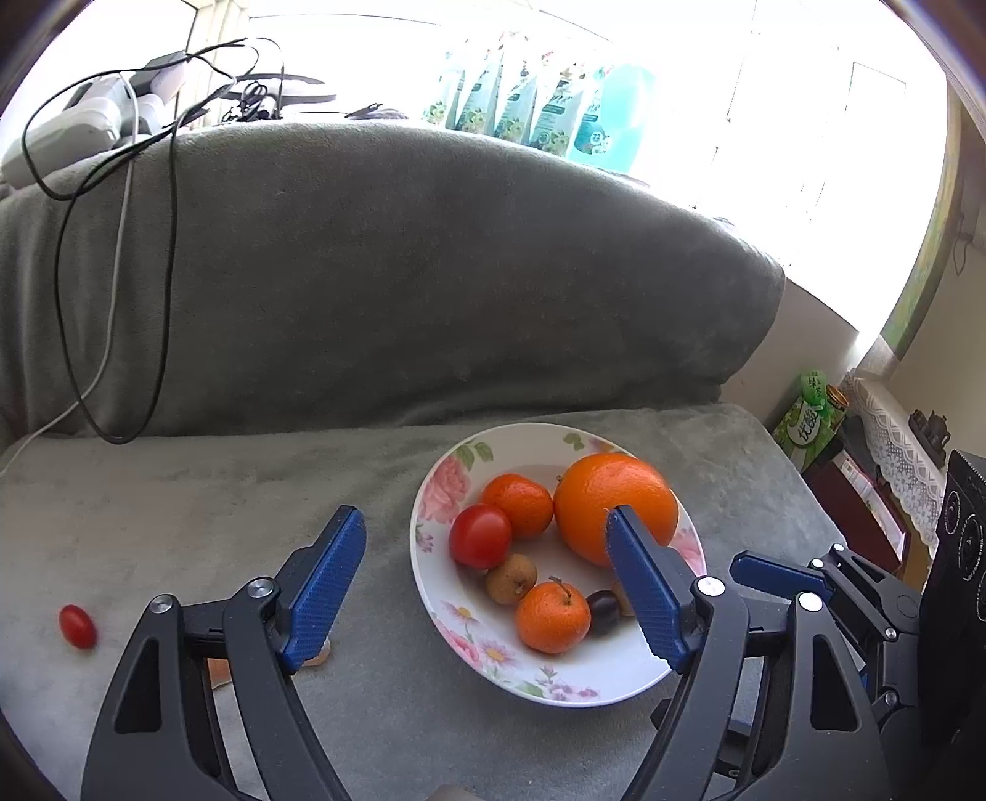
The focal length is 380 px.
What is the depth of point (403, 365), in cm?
26.1
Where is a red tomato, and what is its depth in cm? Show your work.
Location: (481, 535)
Edges: (470, 568), (492, 505)
Apparent size = √((492 − 470)² + (568 − 505)²) = 67 px
True size ≈ 3.3 cm
Depth = focal length × true size / apparent size = 380 × 3.3 / 67 = 18.7 cm
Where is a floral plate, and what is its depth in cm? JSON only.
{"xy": [580, 684], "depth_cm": 13.7}
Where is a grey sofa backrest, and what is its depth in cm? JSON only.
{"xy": [401, 278], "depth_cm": 21.4}
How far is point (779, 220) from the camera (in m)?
1.201
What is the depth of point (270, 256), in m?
0.174
